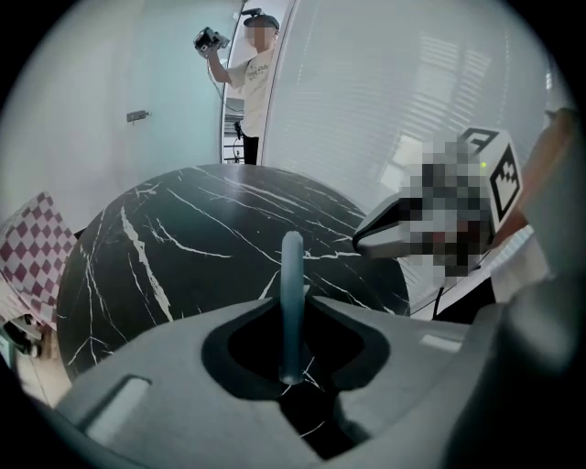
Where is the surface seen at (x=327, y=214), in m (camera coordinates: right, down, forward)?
(0.096, -0.045, 0.367)

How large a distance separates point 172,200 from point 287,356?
15.95 inches

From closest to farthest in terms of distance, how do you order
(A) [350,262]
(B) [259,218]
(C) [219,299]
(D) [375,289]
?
(C) [219,299] → (D) [375,289] → (A) [350,262] → (B) [259,218]

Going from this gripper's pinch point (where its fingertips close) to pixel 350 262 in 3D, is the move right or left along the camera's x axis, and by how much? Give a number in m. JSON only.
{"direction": "right", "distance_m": 0.104}

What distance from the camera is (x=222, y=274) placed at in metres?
0.184

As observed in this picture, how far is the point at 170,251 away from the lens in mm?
187

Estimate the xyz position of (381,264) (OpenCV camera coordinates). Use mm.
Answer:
(190, 70, 260)

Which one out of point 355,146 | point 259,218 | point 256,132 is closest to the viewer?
point 259,218

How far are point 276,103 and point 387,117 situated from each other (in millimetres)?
569

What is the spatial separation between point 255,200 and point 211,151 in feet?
4.938

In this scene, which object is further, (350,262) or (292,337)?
(350,262)

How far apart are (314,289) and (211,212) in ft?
0.872

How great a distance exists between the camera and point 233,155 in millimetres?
1632

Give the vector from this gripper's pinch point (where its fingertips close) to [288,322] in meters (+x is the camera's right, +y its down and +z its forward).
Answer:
(-0.010, 0.016, -0.017)

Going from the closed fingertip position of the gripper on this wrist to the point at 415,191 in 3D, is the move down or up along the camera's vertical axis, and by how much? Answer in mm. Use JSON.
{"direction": "up", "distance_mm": 101}

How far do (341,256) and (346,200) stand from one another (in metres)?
0.299

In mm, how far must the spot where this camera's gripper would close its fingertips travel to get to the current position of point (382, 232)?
99

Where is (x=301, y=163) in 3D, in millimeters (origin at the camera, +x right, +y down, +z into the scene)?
(49, -334, 639)

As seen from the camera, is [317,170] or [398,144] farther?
[317,170]

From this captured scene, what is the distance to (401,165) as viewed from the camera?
1.157ft

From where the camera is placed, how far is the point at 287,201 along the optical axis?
0.376 meters

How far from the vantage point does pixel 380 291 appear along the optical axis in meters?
0.207

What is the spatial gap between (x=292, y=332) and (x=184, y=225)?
0.894 feet

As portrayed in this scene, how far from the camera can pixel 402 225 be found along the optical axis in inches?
4.42

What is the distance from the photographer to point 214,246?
21.7 cm

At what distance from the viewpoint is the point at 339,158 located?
0.499m

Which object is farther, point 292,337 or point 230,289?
point 230,289
